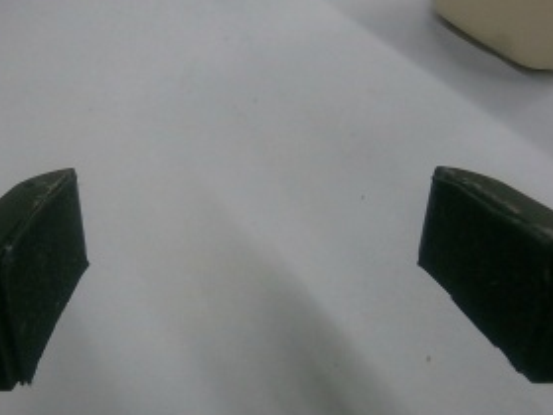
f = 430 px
- Can you tell me whether the surface at (180, 91) or the surface at (299, 186) is closer to the camera?
- the surface at (299, 186)
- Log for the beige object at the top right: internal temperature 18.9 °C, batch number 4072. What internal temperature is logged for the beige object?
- 18.9 °C
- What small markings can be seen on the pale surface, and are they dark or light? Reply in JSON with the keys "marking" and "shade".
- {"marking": "specks", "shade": "dark"}
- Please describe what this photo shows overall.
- A camera looks down at a mostly bare, whitish-grey surface with soft shadows across it. A black gripper finger comes in from each side, with nothing between them. Part of a beige object shows in the top right corner.
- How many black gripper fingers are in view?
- Two fingers
